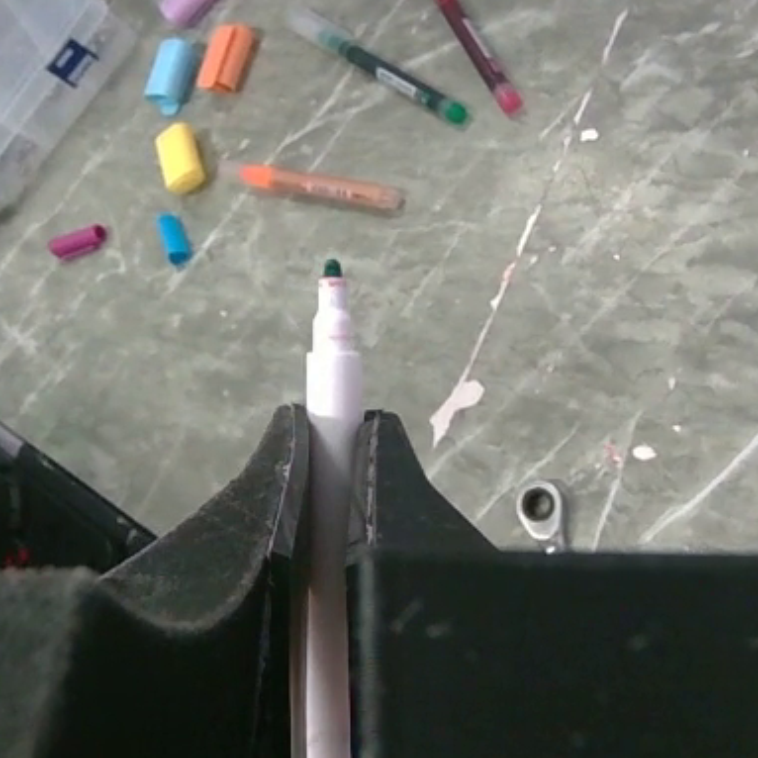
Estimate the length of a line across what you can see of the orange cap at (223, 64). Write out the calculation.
Real size: about 4.2 cm
Edges: (215, 89), (238, 24)
Apparent size = sqrt((238 - 215)^2 + (89 - 24)^2) = 69 px
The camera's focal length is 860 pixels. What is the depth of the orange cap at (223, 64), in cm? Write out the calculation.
Distance = focal length * real size / apparent size = 860 * 4.2 / 69 = 52.3 cm
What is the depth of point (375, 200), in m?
0.421
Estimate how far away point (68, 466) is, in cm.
48.8
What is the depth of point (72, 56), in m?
0.548
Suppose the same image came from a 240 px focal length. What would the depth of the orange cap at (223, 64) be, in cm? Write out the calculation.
Distance = focal length * real size / apparent size = 240 * 4.2 / 69 = 14.6 cm
